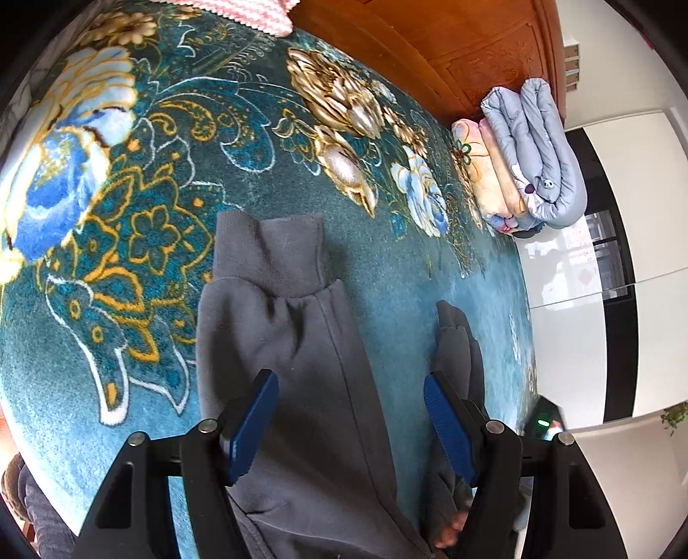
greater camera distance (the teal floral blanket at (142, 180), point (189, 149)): point (189, 149)
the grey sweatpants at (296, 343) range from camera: 161 mm
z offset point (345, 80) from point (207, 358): 222 mm
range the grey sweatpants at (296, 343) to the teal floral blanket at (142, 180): 149 mm
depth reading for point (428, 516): 239 mm
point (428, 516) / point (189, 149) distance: 448 mm
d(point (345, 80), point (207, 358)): 465 mm
